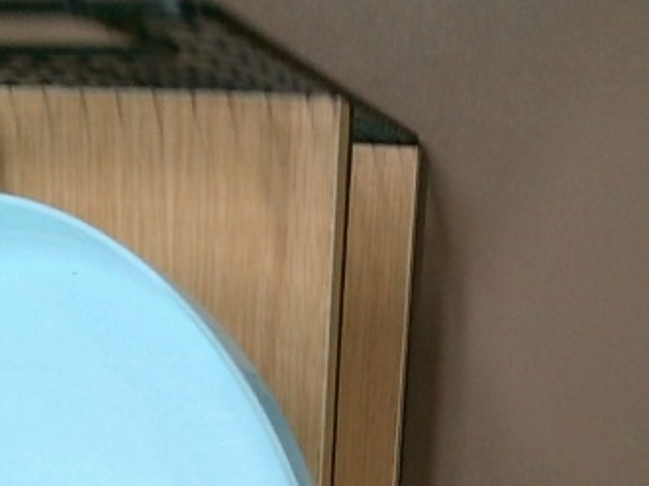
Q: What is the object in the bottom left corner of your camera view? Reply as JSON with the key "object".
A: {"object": "light blue round plate or tray"}
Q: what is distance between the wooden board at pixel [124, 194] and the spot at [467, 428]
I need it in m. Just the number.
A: 0.218
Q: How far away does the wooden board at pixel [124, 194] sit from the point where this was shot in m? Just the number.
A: 0.251
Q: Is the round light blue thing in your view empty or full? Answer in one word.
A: Empty
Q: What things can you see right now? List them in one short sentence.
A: I can see a round light blue dish, light brown wooden panels, a dark mesh-like item at the top left and a plain brown surface.
